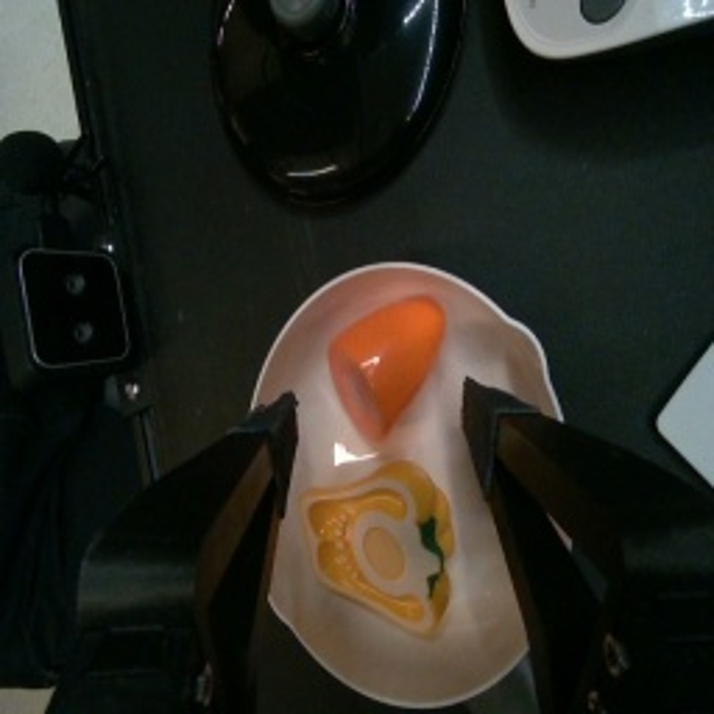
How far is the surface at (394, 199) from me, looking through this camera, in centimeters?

18.0 cm.

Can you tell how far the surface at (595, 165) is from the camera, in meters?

0.156 m.

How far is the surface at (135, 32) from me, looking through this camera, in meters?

0.228 m.

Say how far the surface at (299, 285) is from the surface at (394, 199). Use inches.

2.0 in.

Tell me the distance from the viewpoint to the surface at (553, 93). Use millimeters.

160 mm.

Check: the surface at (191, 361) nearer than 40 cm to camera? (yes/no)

Yes.

